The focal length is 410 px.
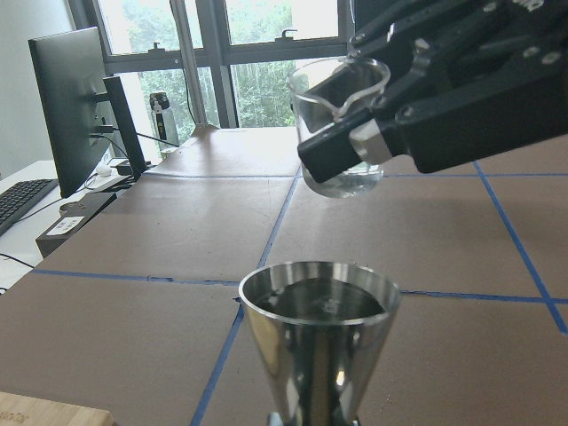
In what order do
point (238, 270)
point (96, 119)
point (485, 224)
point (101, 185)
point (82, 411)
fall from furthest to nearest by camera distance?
point (101, 185), point (96, 119), point (485, 224), point (238, 270), point (82, 411)

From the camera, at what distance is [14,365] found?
518 millimetres

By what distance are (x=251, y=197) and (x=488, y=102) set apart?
74.0 centimetres

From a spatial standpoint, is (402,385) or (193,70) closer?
(402,385)

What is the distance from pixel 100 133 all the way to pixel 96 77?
14.4 centimetres

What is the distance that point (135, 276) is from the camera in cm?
66.7

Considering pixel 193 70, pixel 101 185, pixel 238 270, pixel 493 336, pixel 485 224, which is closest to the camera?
pixel 493 336

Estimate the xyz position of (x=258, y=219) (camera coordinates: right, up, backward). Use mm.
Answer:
(-50, -8, -798)

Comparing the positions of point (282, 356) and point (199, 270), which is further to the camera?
point (199, 270)

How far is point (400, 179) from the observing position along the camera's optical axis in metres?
0.897

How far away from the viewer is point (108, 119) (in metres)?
1.139

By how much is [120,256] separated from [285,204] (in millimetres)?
328

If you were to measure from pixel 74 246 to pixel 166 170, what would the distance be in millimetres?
363

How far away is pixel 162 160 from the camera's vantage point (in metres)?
1.225

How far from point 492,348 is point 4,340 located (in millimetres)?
626

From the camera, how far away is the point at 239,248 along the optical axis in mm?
714

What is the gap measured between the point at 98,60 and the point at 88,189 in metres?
0.374

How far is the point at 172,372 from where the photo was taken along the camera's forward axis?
0.486 meters

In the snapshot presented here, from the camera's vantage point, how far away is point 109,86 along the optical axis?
3.392 ft

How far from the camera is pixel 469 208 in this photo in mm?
763

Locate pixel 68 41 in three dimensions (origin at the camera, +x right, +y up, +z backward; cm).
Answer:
(-47.5, 38.3, -90.5)

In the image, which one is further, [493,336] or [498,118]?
[493,336]

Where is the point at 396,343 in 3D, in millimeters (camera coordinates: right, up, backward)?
(133, -154, -493)
